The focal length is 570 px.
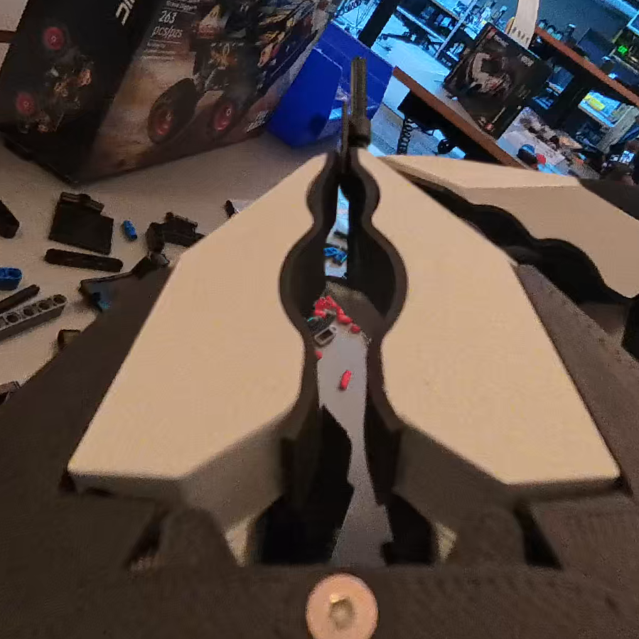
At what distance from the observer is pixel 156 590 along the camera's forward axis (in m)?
0.06

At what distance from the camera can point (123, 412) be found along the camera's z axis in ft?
0.25

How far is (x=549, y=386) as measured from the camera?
0.08 m

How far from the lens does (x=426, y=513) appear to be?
8.0 cm

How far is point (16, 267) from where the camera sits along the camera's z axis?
288mm

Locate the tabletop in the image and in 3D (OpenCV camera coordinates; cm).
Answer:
(19, 178), at (-17.3, -8.8, 33.0)

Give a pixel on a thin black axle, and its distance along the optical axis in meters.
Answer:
[356, 103], 0.144 meters

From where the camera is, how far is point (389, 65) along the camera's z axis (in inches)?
27.25

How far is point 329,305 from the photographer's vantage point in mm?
408
